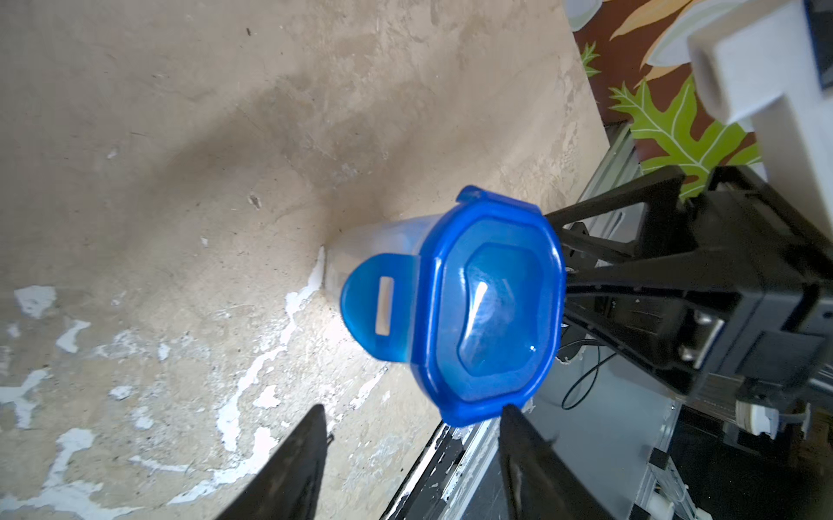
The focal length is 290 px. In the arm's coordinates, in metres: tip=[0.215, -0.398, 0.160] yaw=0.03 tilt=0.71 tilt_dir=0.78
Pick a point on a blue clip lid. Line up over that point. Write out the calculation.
Blue clip lid: at (492, 310)
Where the gripper would land: (309, 327)
Error right in the image ≈ 0.037 m
Error up in the image ≈ 0.030 m
Image right, in the arm's axes = (cos(yaw), sin(yaw)) = (cos(0.03), sin(0.03)) = (1.000, 0.030)
Image up, in the arm's axes = (-sin(yaw), cos(yaw)) = (-0.030, 1.000)
Move = error right × image right + error up × image up = 0.037 × (1.000, 0.030) + 0.030 × (-0.030, 1.000) = (0.036, 0.031) m
New position = tip + move = (0.215, -0.398) + (0.036, 0.031) = (0.251, -0.367) m
Distance to move = √(0.036² + 0.031²) = 0.048 m
Already lined up (within 0.02 m)? 0.048 ≥ 0.02, so no
